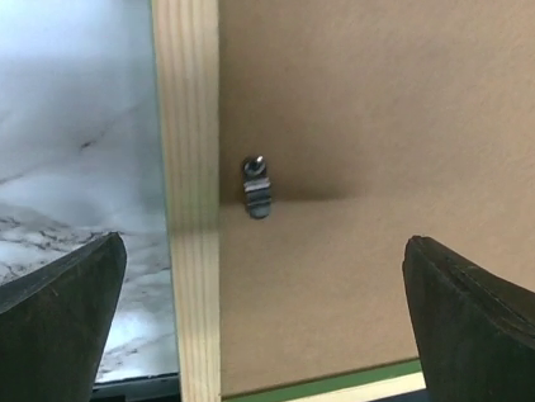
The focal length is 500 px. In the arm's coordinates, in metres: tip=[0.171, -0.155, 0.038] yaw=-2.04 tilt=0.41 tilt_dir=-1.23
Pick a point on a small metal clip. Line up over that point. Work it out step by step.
Small metal clip: at (254, 166)
Where the gripper would land: (253, 216)
Offset right in the picture: about 0.001 m
Offset up in the picture: about 0.018 m
Picture right, in the arm's axes = (cos(yaw), sin(yaw)) = (cos(-2.04), sin(-2.04)) = (-0.452, -0.892)
Picture up, in the arm's axes = (-sin(yaw), cos(yaw)) = (0.892, -0.452)
Move = offset right * picture right + offset up * picture up = 0.001 * (-0.452, -0.892) + 0.018 * (0.892, -0.452) = (0.016, -0.009) m
Target = tip + move = (0.171, -0.155) + (0.016, -0.009) = (0.187, -0.164) m
Length of the move = sqrt(0.016^2 + (-0.009)^2) = 0.018 m
Lined up to begin with (within 0.02 m)? 0.018 < 0.02, so yes
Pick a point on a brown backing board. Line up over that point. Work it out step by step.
Brown backing board: at (454, 65)
Where the gripper would land: (253, 216)
Offset right in the picture: about 0.068 m
Offset up in the picture: about 0.043 m
Picture right, in the arm's axes = (cos(yaw), sin(yaw)) = (cos(-2.04), sin(-2.04)) = (-0.452, -0.892)
Picture up, in the arm's axes = (-sin(yaw), cos(yaw)) = (0.892, -0.452)
Move = offset right * picture right + offset up * picture up = 0.068 * (-0.452, -0.892) + 0.043 * (0.892, -0.452) = (0.008, -0.080) m
Target = tip + move = (0.171, -0.155) + (0.008, -0.080) = (0.179, -0.235) m
Length of the move = sqrt(0.008^2 + (-0.080)^2) = 0.080 m
Lined up to begin with (within 0.02 m)? 0.080 >= 0.02, so no
